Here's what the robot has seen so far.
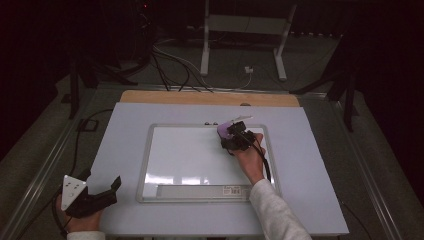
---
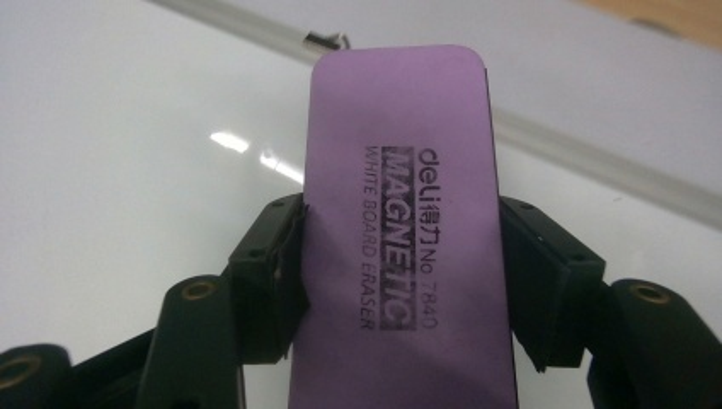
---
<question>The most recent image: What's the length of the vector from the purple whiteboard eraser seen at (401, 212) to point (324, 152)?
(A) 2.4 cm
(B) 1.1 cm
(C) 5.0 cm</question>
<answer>A</answer>
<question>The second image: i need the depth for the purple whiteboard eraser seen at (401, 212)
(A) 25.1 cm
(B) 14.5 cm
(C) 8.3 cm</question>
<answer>C</answer>
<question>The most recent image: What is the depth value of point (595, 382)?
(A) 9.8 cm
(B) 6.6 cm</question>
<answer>B</answer>
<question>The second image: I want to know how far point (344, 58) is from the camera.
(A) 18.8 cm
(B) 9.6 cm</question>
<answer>B</answer>
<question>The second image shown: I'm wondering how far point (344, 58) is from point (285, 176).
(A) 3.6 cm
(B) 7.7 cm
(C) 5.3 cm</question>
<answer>B</answer>
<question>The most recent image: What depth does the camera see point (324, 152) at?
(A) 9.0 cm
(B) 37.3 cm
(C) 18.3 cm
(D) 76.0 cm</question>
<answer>A</answer>
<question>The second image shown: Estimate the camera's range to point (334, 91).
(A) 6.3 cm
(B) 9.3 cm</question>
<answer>B</answer>
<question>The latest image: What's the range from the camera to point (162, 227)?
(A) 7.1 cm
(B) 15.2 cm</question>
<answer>B</answer>
